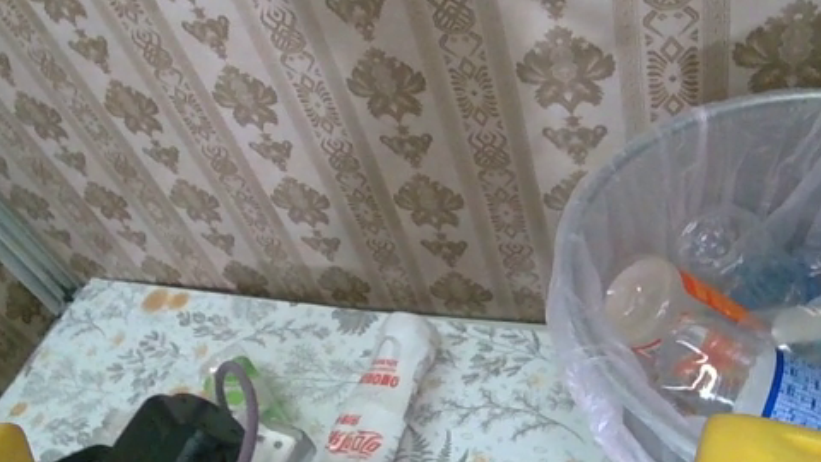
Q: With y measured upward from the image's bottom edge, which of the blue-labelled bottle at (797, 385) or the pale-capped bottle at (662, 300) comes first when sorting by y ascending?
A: the blue-labelled bottle
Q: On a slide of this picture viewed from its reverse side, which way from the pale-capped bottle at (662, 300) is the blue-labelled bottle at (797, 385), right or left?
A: left
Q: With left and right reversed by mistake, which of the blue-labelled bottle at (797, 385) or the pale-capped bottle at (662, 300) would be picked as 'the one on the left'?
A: the blue-labelled bottle
